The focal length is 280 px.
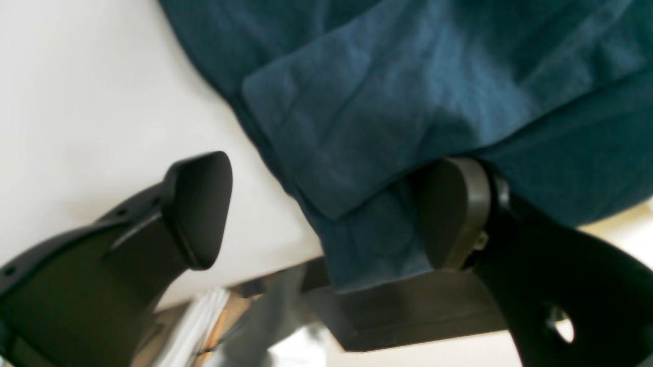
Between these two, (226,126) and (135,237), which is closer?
(135,237)

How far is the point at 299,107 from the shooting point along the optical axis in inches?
4.03

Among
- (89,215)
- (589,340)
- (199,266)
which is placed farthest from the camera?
(89,215)

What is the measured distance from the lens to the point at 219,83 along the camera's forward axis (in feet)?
0.342

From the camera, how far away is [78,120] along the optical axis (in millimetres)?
127

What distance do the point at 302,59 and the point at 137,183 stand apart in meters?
0.106

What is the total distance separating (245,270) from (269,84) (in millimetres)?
107

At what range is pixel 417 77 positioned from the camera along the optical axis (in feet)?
0.292

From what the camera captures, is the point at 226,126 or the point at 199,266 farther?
the point at 226,126

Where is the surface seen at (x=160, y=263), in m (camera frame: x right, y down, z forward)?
(-0.044, 0.020, 0.071)

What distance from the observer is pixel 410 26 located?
3.45 inches

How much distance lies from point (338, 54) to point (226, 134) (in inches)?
2.18

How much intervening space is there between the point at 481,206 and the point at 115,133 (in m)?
0.151

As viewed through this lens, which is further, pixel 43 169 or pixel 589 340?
pixel 43 169

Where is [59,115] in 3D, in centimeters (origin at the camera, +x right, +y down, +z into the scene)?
(-12.8, -3.4, 12.8)

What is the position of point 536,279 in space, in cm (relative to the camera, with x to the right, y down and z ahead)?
(4.5, 2.0, 6.1)

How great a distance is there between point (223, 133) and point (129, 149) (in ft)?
0.171

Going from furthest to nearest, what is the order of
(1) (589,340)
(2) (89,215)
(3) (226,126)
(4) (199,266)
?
(2) (89,215) > (3) (226,126) > (4) (199,266) > (1) (589,340)

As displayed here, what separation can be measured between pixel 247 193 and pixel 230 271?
6.2 cm

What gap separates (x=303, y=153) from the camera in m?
0.107

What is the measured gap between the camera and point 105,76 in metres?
0.113

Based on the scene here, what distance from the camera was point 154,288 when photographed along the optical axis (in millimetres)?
70

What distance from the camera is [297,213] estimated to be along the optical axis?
12.9 centimetres
